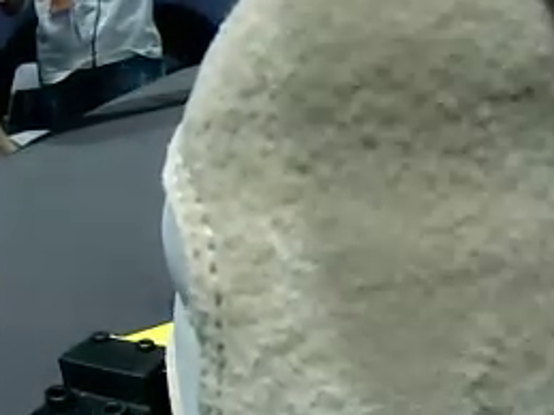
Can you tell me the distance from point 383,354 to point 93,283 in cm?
19.1

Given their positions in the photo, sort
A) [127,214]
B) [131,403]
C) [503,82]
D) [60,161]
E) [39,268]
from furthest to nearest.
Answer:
1. [60,161]
2. [127,214]
3. [39,268]
4. [131,403]
5. [503,82]

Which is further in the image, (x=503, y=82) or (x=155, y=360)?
(x=155, y=360)

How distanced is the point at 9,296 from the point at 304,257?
205 millimetres

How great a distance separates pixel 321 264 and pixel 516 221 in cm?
2.0

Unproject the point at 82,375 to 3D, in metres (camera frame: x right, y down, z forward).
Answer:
(-0.039, 0.033, 0.079)

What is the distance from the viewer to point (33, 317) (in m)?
0.180

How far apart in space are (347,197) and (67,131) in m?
0.515

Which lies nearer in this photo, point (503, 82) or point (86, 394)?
point (503, 82)

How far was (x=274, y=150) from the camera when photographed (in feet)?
0.155

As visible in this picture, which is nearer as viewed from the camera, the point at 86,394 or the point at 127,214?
the point at 86,394

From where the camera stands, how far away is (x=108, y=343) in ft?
0.293

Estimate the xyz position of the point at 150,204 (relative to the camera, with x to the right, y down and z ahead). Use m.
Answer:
(-0.083, -0.001, 0.288)

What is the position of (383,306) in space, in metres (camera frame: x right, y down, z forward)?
(0.010, 0.010, 0.044)

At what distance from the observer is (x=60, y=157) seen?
39.6 centimetres

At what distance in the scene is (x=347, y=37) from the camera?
0.137 feet

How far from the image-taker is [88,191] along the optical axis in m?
0.314

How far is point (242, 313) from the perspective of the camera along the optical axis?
4.9cm

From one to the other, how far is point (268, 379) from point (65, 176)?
0.349 m

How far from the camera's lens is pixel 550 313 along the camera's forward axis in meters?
0.041

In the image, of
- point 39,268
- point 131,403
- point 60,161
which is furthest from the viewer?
point 60,161

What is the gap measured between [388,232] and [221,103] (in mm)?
23

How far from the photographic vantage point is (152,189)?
31.2cm
